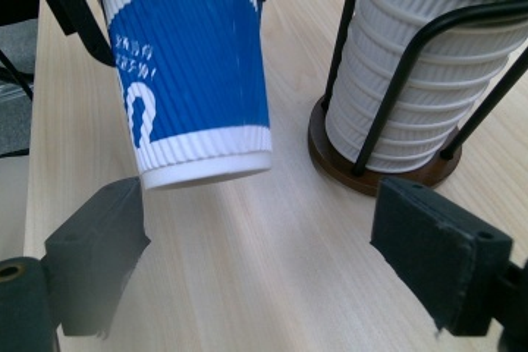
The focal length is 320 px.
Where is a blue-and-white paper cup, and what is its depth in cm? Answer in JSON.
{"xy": [185, 41], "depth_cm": 11.2}
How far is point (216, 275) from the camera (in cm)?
20.4
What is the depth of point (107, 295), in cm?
7.4
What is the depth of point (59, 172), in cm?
25.7
